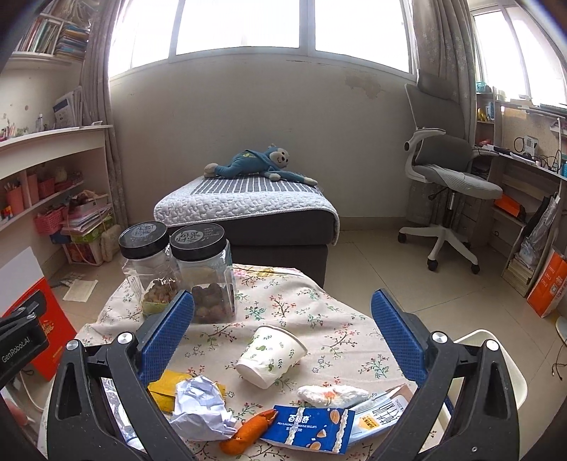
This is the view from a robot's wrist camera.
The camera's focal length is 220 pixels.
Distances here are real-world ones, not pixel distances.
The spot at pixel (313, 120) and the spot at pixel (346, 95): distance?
25.7 cm
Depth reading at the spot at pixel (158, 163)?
106.2 cm
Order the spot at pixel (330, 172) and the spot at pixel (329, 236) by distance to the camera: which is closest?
the spot at pixel (329, 236)
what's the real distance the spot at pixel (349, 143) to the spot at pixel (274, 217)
81.9 cm
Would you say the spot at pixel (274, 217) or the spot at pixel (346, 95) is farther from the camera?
the spot at pixel (346, 95)
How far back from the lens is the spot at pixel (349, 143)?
114.2 cm
